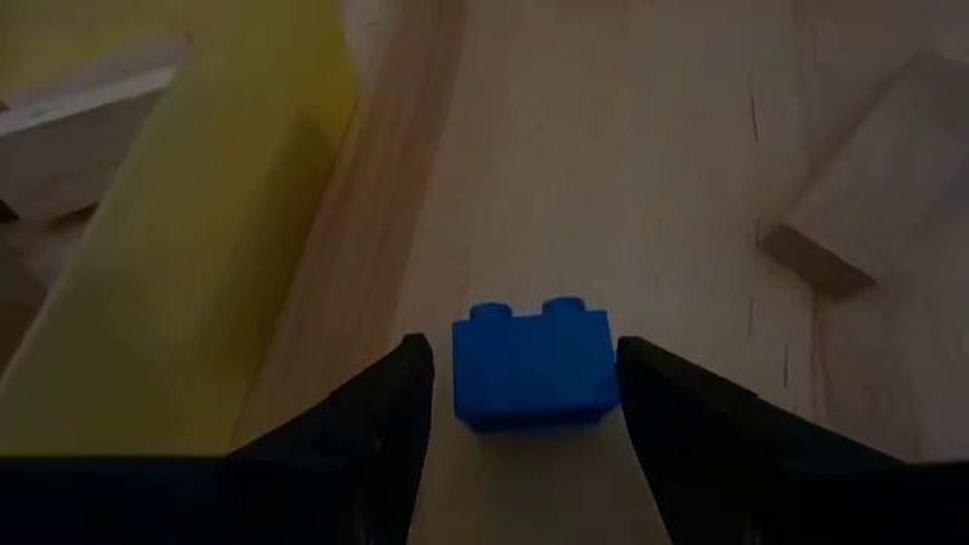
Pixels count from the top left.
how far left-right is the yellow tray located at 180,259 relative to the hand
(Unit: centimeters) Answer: It's 7.0 centimeters to the left.
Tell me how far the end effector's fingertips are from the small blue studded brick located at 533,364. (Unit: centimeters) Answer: Approximately 1.4 centimeters.
